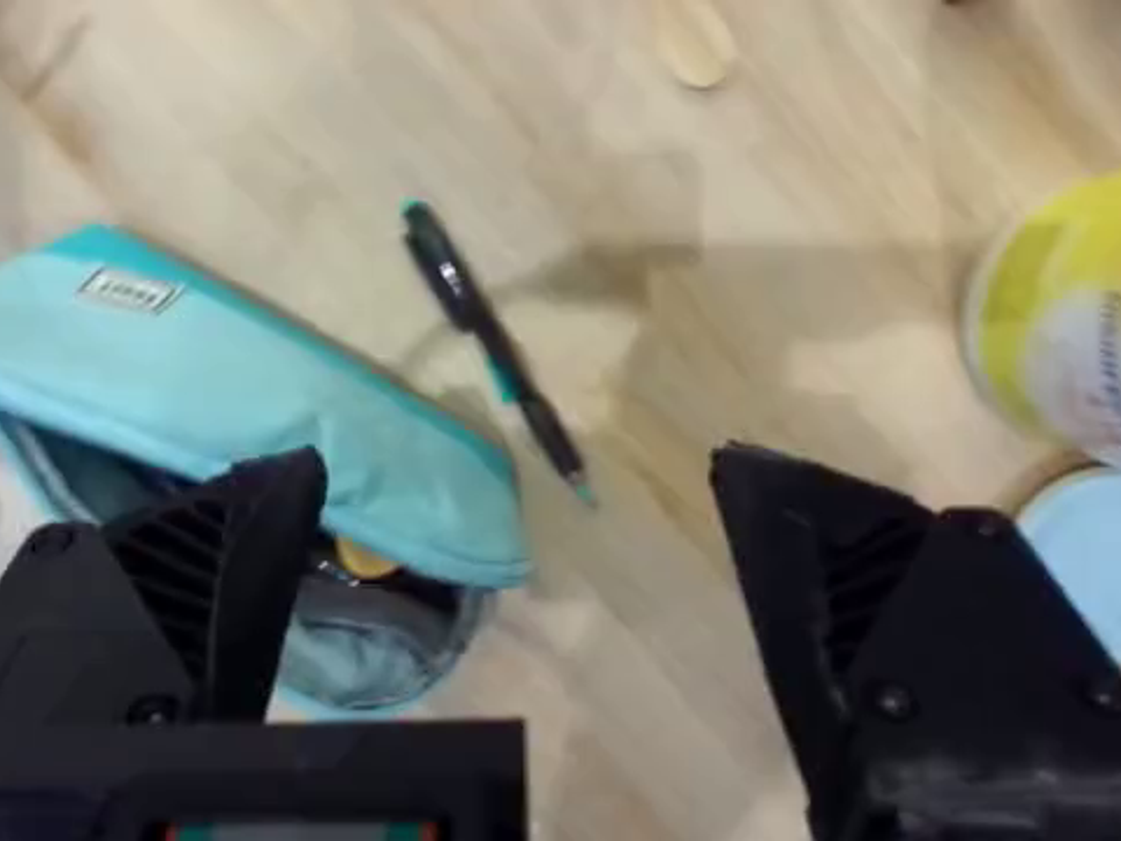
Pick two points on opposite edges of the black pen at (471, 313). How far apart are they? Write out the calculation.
Physical size ≈ 14.1 cm
Opposite edges: (406, 209), (587, 498)
Size in pixels = √((587 − 406)² + (498 − 209)²) = 341 px
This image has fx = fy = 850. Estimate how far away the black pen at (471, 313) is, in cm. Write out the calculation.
Distance from the camera = focal length × physical size ÷ size in pixels = 850 × 14.1 ÷ 341 = 35.1 cm
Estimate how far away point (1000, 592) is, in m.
0.126
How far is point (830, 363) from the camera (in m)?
0.349
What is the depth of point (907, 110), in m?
0.333
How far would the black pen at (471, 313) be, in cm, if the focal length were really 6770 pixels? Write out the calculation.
Distance from the camera = focal length × physical size ÷ size in pixels = 6770 × 14.1 ÷ 341 = 279.9 cm
